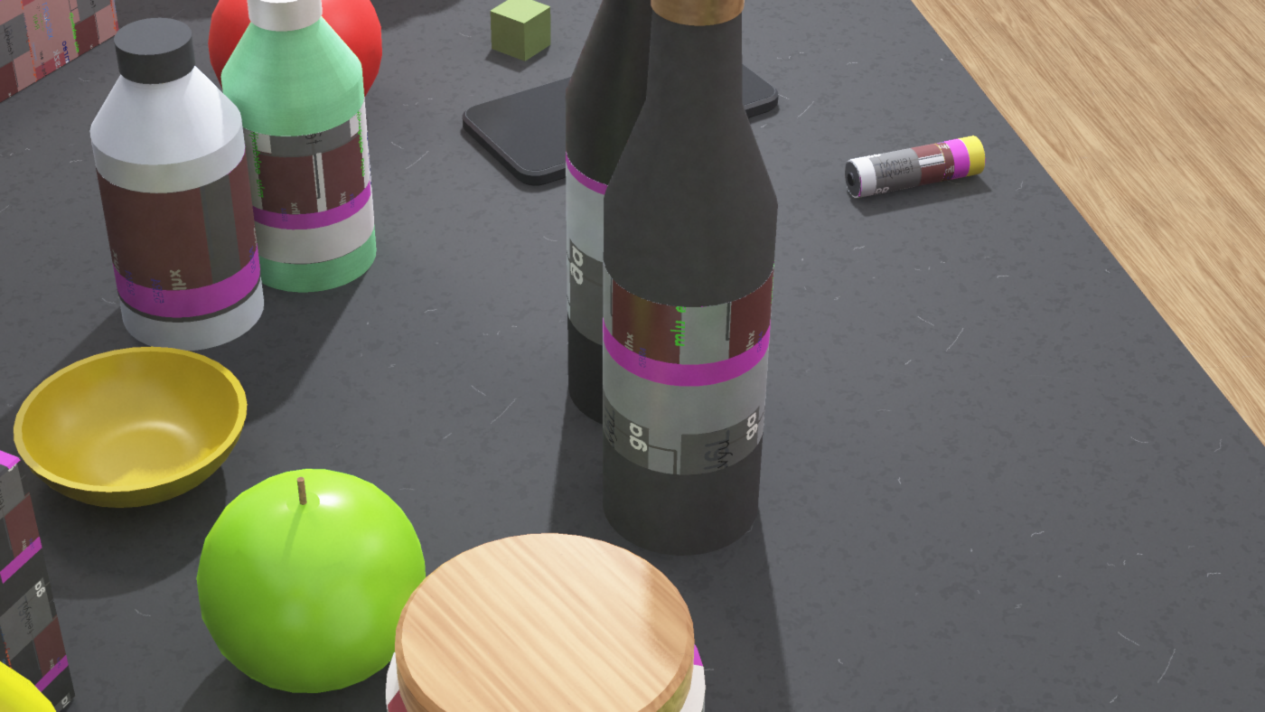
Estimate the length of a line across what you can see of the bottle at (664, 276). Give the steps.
Real span ~ 5.9 cm
Opposite edges: (602, 276), (772, 278)
Span in pixels = sqrt((772 - 602)**2 + (278 - 276)**2) = 170 px
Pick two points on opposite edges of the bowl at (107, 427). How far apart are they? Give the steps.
Real span ~ 8.7 cm
Opposite edges: (14, 427), (242, 427)
Span in pixels = 242 - 14 = 228 px
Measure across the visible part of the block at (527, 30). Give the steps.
Real span ~ 3.1 cm
Opposite edges: (491, 30), (550, 30)
Span in pixels = 550 - 491 = 59 px
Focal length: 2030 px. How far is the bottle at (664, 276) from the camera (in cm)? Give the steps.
Distance = focal length * real span / span in pixels = 2030 * 5.9 / 170 = 70.5 cm
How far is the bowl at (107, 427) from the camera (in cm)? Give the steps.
Distance = focal length * real span / span in pixels = 2030 * 8.7 / 228 = 77.5 cm
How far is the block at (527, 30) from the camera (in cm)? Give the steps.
Distance = focal length * real span / span in pixels = 2030 * 3.1 / 59 = 106.7 cm
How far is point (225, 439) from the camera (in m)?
0.791
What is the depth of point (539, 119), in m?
0.992
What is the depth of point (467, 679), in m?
0.541
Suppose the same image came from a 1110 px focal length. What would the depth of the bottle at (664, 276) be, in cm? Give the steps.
Distance = focal length * real span / span in pixels = 1110 * 5.9 / 170 = 38.5 cm
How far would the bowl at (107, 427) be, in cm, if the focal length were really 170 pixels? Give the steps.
Distance = focal length * real span / span in pixels = 170 * 8.7 / 228 = 6.5 cm
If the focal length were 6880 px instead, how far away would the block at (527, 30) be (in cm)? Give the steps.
Distance = focal length * real span / span in pixels = 6880 * 3.1 / 59 = 361.5 cm
